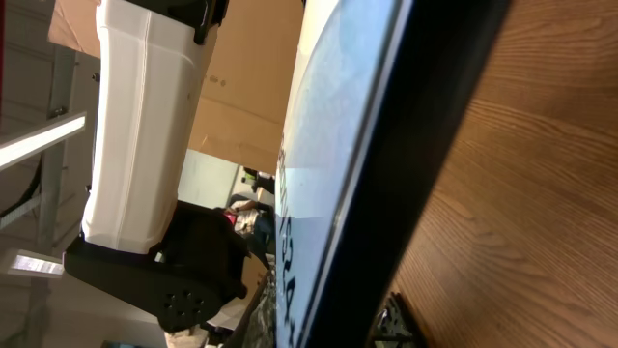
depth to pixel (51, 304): 151.5 inches
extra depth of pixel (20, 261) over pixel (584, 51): 113.3 inches
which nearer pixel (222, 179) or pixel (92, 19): pixel (92, 19)
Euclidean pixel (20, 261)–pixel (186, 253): 167.3 inches
